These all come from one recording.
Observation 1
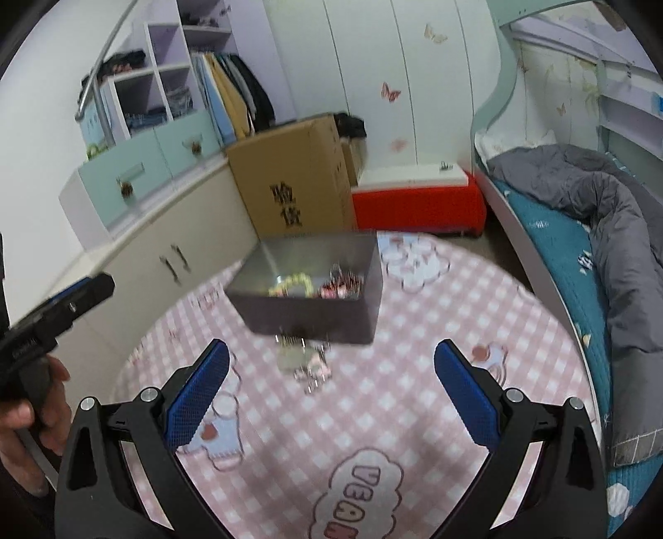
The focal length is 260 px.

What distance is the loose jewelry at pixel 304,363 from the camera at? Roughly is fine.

231 millimeters

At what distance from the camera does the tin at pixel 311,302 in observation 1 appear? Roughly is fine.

212 millimeters

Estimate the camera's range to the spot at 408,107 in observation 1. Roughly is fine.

1280 millimeters

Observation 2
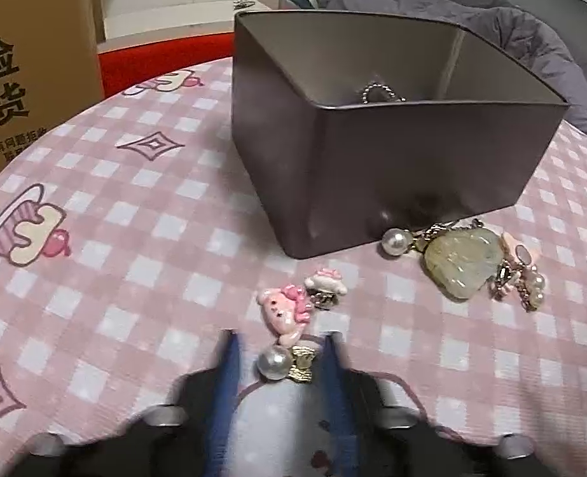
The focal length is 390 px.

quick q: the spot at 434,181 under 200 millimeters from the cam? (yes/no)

yes

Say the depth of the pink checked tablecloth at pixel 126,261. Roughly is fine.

144 millimeters

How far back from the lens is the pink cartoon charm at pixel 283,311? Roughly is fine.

137 millimeters

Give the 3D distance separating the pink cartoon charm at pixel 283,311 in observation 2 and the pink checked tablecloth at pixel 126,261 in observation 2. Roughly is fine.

64 millimeters

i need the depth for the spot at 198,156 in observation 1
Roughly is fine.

976 millimeters

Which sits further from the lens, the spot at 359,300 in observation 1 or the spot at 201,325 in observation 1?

the spot at 201,325 in observation 1

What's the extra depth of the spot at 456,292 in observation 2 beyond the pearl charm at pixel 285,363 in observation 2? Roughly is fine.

25 millimeters

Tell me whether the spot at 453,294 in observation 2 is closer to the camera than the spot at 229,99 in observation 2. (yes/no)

yes

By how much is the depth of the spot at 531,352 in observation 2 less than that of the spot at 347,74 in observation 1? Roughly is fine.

1076 millimeters

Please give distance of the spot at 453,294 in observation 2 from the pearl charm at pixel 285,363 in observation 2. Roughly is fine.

74 millimeters

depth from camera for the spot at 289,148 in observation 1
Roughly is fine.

924 millimeters

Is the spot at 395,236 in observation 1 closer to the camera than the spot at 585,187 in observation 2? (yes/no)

no

